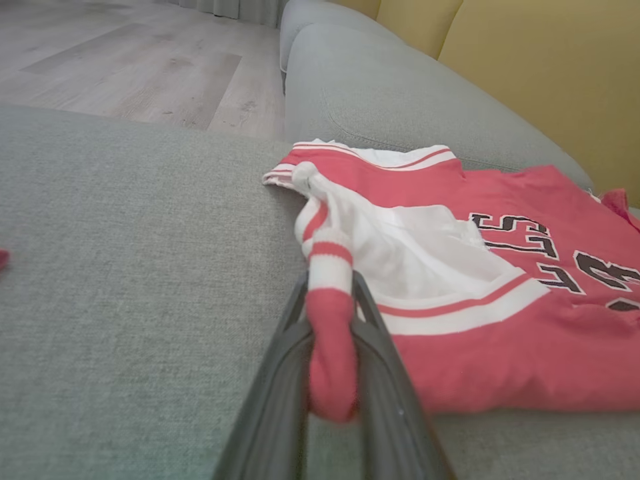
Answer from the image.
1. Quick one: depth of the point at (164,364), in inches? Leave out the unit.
4.7
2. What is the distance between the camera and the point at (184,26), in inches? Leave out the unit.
89.9
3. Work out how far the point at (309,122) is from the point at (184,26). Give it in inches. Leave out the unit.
90.1
